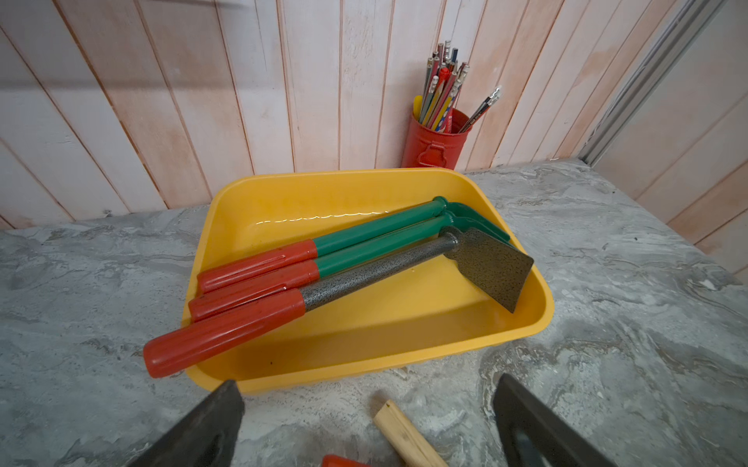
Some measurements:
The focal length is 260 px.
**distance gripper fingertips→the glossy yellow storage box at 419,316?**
~23.0cm

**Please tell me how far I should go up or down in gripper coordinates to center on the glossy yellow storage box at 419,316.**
13.2cm down

